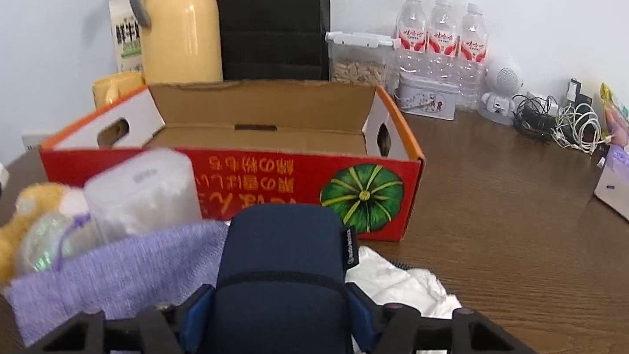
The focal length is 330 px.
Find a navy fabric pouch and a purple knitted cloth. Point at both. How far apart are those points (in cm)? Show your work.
Navy fabric pouch: at (277, 321), depth ≈ 11.4 cm
Purple knitted cloth: at (123, 277), depth ≈ 14.4 cm
Gap across the image ≈ 7.5 cm
Depth gap = 14.4 - 11.4 = 3.0 cm
Distance = √(gap across the image² + depth gap²) = √(7.5² + 3.0²) = 8.1 cm
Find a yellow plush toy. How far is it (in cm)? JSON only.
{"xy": [38, 200], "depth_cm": 19.9}
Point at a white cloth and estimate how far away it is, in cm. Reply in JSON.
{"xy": [386, 283], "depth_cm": 17.2}
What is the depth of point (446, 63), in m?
0.512
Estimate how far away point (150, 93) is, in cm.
42.1
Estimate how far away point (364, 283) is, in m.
0.175
